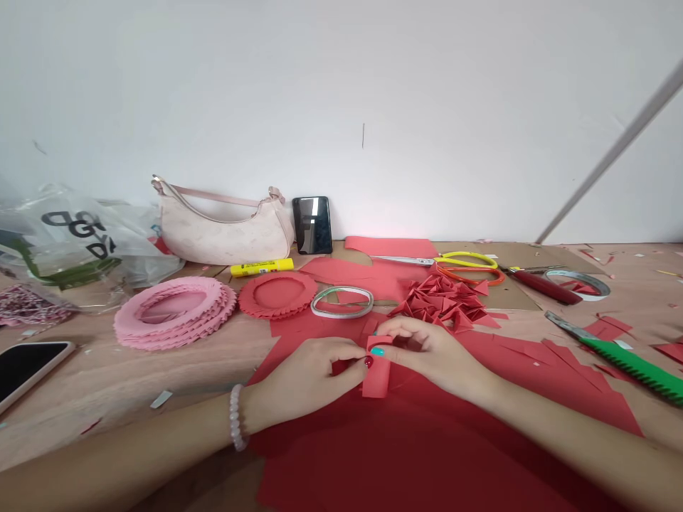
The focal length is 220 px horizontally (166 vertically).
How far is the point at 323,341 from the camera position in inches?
9.05

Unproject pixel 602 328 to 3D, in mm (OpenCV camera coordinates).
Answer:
(356, 132, 319)

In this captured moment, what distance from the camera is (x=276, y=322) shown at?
0.32 metres

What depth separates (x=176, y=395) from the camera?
0.23 meters

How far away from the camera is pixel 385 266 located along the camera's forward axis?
0.44m

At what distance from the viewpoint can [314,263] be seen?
1.515 feet

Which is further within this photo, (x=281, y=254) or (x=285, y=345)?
(x=281, y=254)

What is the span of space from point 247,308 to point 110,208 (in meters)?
0.31

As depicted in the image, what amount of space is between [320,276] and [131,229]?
1.103 ft

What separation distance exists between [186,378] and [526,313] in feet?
1.52

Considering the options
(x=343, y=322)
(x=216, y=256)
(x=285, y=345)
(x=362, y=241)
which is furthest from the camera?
(x=362, y=241)

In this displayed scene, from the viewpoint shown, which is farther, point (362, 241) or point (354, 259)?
point (362, 241)

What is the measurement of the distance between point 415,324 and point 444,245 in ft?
1.12

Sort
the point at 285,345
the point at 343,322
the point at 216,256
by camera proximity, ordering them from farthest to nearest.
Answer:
the point at 216,256 > the point at 343,322 > the point at 285,345

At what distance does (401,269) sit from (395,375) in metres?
0.23

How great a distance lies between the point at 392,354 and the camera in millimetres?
229

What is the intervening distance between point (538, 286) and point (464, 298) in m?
0.14

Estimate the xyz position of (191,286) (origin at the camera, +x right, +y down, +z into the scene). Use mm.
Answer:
(-249, 67, 365)

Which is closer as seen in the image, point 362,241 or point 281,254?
point 281,254

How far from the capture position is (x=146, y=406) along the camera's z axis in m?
0.22

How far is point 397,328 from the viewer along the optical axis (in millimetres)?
245

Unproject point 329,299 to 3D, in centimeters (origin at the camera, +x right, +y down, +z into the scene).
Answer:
(-2.0, 9.4, 36.6)

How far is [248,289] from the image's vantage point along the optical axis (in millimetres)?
371
